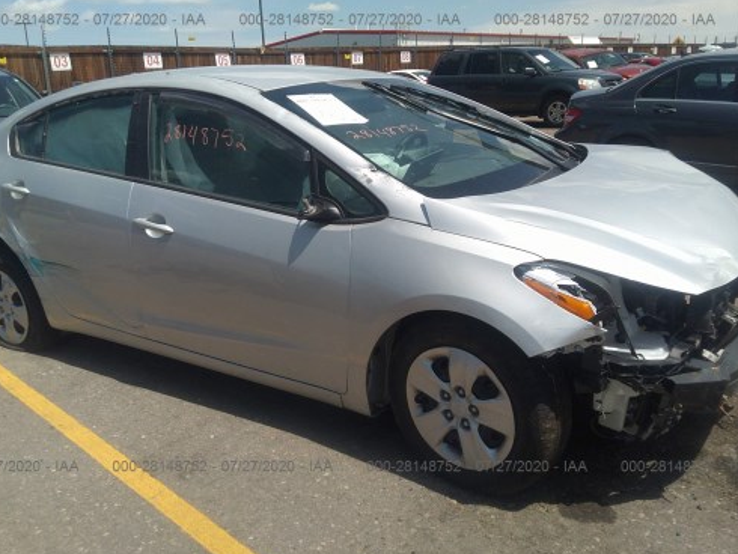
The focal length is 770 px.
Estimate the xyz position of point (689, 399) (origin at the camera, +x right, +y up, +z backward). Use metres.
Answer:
(1.11, -0.43, -2.68)

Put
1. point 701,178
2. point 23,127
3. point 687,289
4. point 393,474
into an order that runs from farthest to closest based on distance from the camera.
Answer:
point 23,127 > point 701,178 > point 393,474 > point 687,289

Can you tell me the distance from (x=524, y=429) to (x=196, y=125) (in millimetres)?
2072

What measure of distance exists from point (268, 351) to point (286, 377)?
5.5 inches

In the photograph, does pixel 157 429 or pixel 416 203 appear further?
pixel 157 429

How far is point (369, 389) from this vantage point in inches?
126

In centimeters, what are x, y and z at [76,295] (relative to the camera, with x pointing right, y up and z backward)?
(-158, -10, -413)

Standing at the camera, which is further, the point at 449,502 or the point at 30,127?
the point at 30,127

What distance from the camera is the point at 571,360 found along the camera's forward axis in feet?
9.03

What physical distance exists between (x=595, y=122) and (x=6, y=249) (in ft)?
21.4

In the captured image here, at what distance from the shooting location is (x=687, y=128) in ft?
27.3

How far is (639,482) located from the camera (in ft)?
10.2

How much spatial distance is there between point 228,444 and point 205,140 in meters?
1.43

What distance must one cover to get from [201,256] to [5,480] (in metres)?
1.29

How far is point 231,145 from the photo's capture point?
3.53 metres

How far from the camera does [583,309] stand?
2683 mm

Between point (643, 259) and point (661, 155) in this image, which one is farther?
point (661, 155)

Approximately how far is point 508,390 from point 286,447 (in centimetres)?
116

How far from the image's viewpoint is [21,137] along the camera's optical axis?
4.47 m

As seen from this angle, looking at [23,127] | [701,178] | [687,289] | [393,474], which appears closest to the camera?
[687,289]

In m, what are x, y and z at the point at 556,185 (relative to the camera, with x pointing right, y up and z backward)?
(0.82, 0.40, -3.40)

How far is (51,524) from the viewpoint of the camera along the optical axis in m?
2.99

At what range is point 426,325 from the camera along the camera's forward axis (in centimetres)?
297
